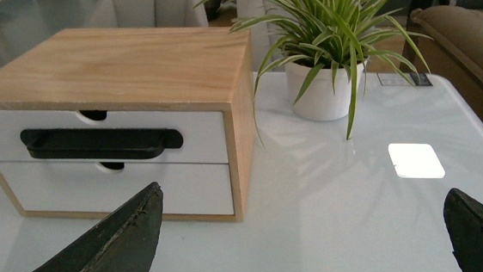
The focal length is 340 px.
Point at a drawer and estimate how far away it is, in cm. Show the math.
Position in the image: (60, 186)
Edge pixels: (8, 185), (231, 189)
Size in pixels = sqrt((231 - 8)^2 + (189 - 185)^2) = 223 px
Real size: about 31.4 cm
Distance = focal length * real size / size in pixels = 340 * 31.4 / 223 = 47.9 cm
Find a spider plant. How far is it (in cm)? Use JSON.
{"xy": [327, 14], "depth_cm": 62.2}
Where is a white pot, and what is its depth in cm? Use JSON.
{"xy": [320, 104], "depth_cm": 69.2}
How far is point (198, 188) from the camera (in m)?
0.468
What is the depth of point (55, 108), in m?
0.403
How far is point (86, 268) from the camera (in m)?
0.066
